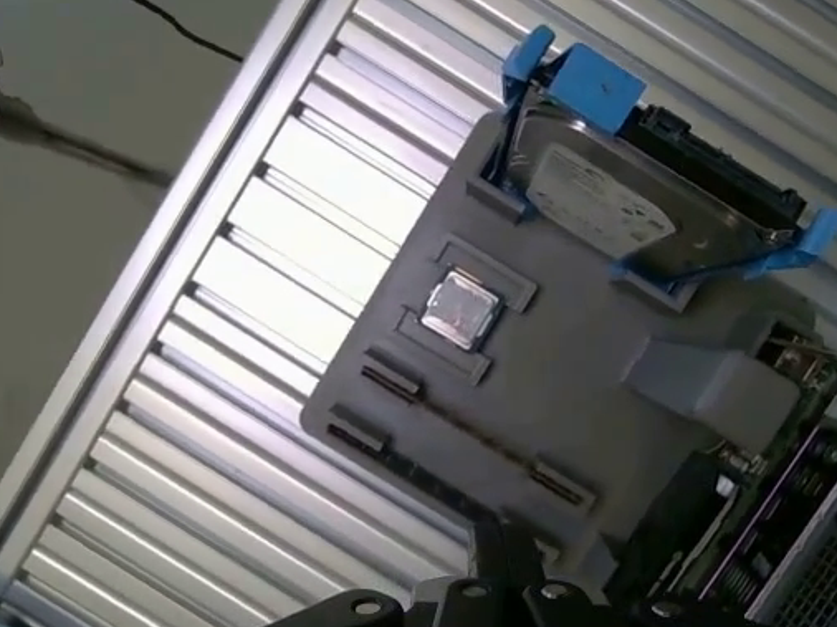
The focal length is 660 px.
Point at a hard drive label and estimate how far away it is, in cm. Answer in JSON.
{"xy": [576, 194], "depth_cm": 27.6}
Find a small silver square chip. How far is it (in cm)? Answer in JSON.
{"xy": [462, 308], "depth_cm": 34.6}
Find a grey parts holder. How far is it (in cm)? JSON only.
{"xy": [525, 424], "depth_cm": 35.9}
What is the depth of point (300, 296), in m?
0.368
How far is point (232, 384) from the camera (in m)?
0.372
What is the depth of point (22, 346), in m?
1.164
